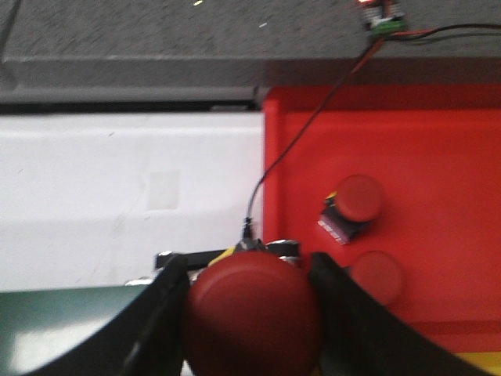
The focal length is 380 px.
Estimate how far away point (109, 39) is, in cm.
34.1
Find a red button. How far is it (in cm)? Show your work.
Pixel: (358, 197)
Edge pixels: (353, 221), (364, 175)
Span in the image = √((364 − 353)² + (221 − 175)²) = 47 px
Real span ≈ 3.8 cm
Distance from the camera = focal length × real span ÷ span in the image = 380 × 3.8 ÷ 47 = 30.7 cm
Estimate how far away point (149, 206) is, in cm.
38.1
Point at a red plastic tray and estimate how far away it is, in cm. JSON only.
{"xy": [427, 140], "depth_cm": 40.3}
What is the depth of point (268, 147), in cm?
37.0
